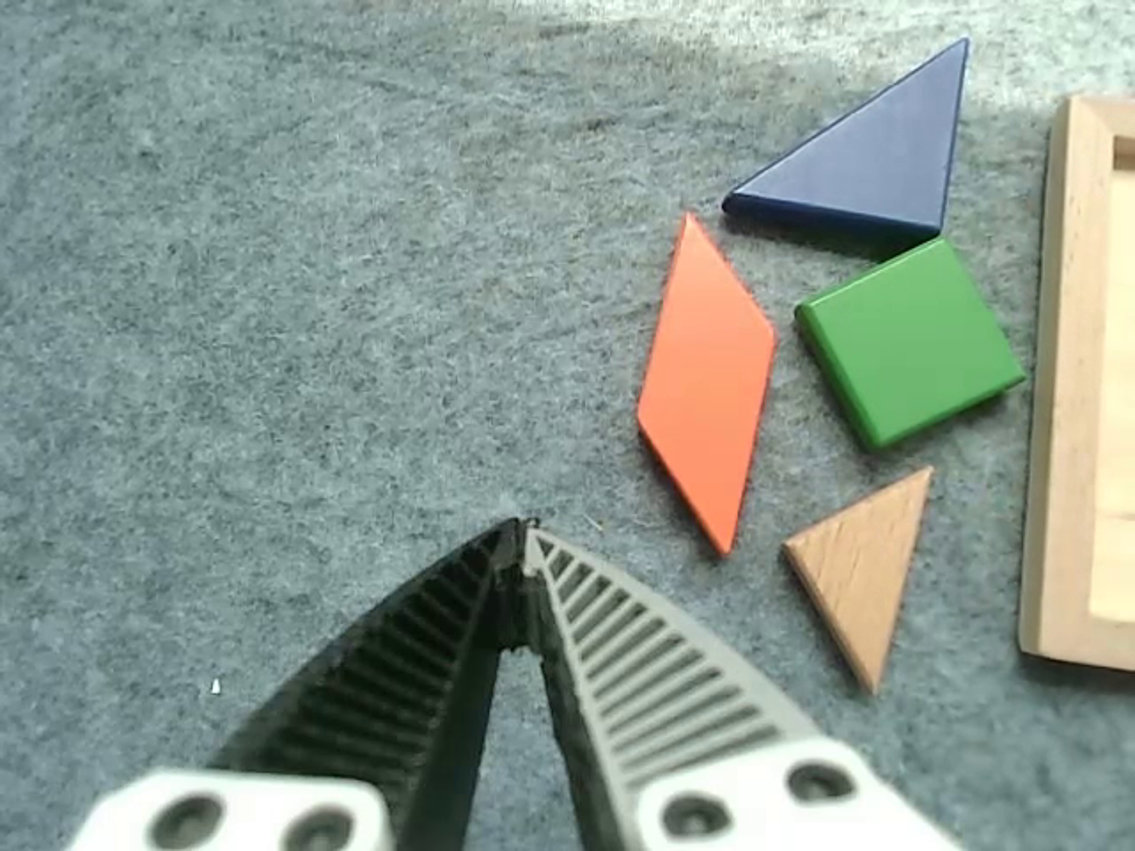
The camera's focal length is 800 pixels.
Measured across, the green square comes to 3.5 centimetres.
